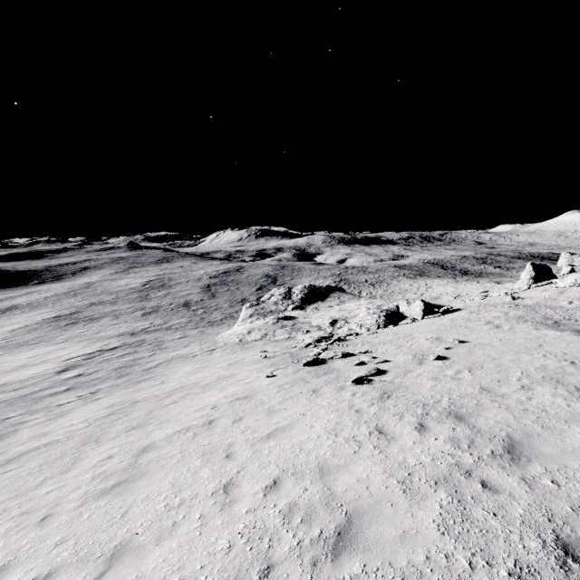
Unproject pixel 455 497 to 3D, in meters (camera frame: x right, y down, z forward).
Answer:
(2.96, 3.70, 5.19)

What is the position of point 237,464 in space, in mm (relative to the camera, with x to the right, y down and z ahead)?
(-1329, 4448, 7395)

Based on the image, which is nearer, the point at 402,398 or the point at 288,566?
the point at 288,566

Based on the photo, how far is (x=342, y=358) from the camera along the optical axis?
16641mm

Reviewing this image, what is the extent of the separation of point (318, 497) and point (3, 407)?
20.3 metres

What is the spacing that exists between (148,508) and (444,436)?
699cm

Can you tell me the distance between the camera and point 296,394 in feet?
38.7

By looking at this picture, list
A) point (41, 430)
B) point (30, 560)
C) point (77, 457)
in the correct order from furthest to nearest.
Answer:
1. point (41, 430)
2. point (77, 457)
3. point (30, 560)

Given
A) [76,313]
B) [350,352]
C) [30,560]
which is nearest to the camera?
[30,560]

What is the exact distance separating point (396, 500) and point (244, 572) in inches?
111

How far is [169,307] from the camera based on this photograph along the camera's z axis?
58.1 m

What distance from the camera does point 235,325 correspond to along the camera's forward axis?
136ft

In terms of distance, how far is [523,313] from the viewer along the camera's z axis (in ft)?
64.5

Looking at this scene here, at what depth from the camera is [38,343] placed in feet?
125

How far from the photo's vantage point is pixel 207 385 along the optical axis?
15.5 metres

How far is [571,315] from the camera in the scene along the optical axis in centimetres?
1700

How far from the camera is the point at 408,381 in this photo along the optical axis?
1107 centimetres

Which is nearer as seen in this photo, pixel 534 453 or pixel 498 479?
pixel 498 479

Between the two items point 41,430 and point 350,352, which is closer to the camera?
point 41,430

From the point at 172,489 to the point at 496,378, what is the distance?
415 inches

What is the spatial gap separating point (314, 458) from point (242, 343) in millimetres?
23240

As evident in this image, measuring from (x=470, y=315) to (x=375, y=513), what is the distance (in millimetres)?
21387

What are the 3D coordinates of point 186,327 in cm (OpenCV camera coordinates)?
(-1523, 552, 4256)
